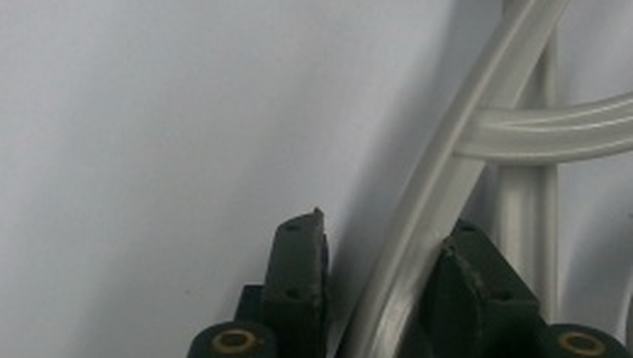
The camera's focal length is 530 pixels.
Where along the depth axis is point 497,8, counting from the camera? Answer in centimetres. Leave out the unit.
13.6
What's the z-distance of point 439,269 from the camera? Answer in centimetres. Leave out the unit.
8.7
Of point 626,203 and point 507,269, which lies nearer to the camera?
point 507,269
Where along the depth axis is point 135,108, counting from the camera? Answer in centimetres. Leave out the unit.
14.1
Give the 3D distance separating point 497,8 and point 631,154. Answer in centimetres. Leave out the unit.
4.9
What's the distance from my viewpoint to point 631,154? Answer in centimetres. Leave out the unit.
12.0
